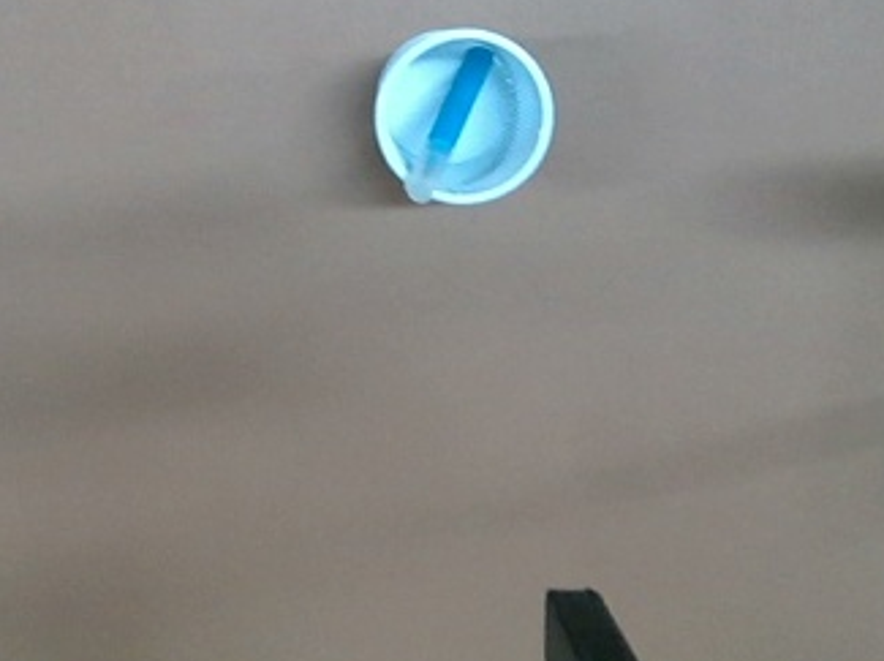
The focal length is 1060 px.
Report the depth value at the blue marker seen at 477,61. I need it in m.
Around 0.573 m.

what's the in-plane offset to the blue marker seen at 477,61 from the tool tip's line
I need it in m.
Shift 0.108 m right and 0.102 m up.

